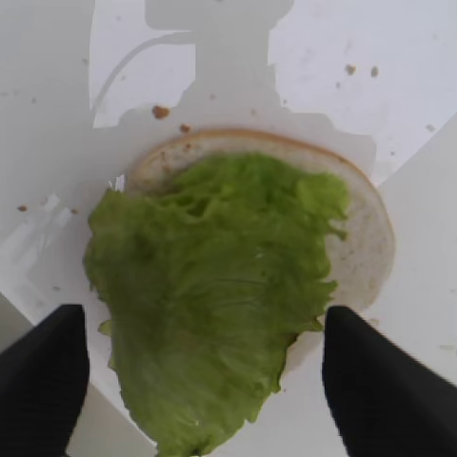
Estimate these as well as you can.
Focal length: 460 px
(1) Find: distance between gripper tips and the cream tray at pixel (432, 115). In cm, please. Reply in plain English.
Solution: Distance from the fingertips to the cream tray: 9.2 cm.
(2) Find: distance between gripper tips and the light-green lettuce. In cm, please. Reply in plain English.
Solution: Distance from the fingertips to the light-green lettuce: 1.6 cm.
